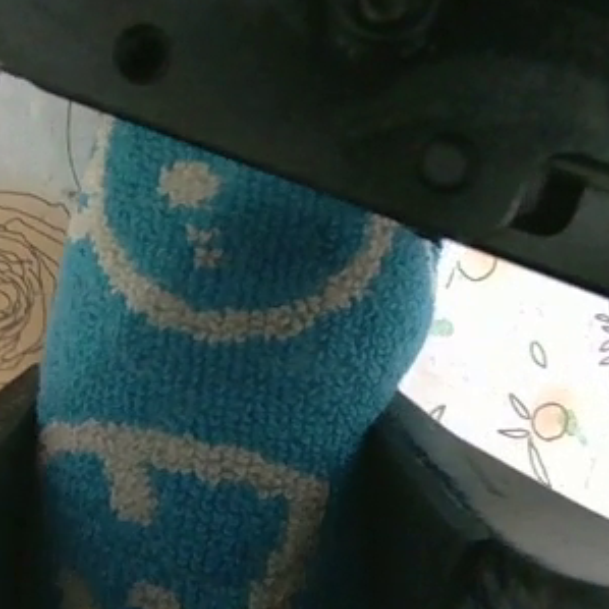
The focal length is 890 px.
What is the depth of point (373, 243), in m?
0.11
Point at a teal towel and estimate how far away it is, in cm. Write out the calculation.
Pixel: (245, 296)
Edge pixels: (40, 428), (353, 468)
Span in pixels = √((353 - 40)² + (468 - 428)²) = 316 px
Real span ≈ 4.1 cm
Depth = focal length · real span / span in pixels = 890 · 4.1 / 316 = 11.5 cm
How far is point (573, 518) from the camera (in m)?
0.08
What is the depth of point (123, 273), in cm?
10.8
